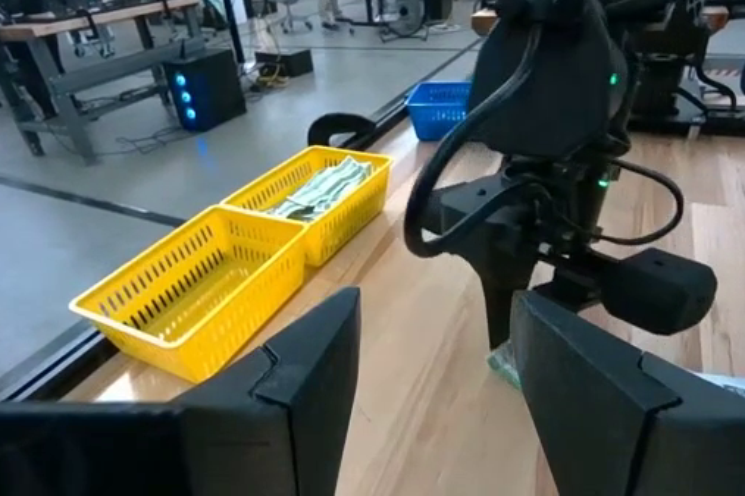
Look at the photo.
### You're trying to reach the yellow bin at (184, 304). Move left or right?
(A) left
(B) right
A

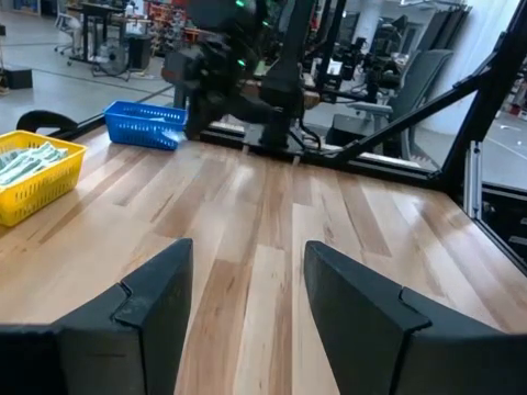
### You're trying to reach the yellow bin at (33, 192). Move left or right?
(A) left
(B) right
A

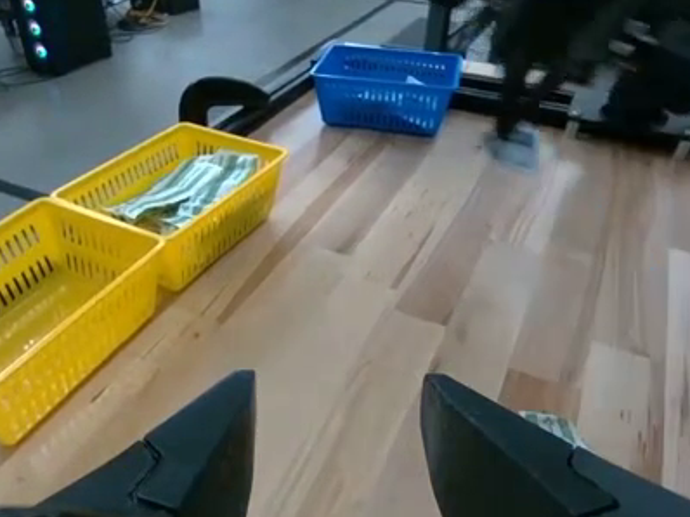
### You're trying to reach the yellow bin at (6, 321). Move left or right?
(A) right
(B) left
B

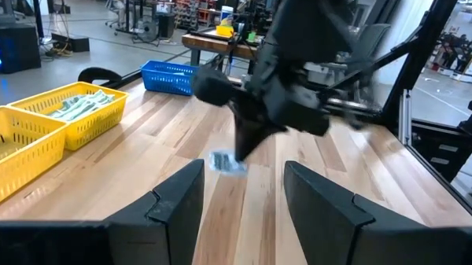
### You're trying to reach the yellow bin at (16, 137). Move left or right?
(A) right
(B) left
B

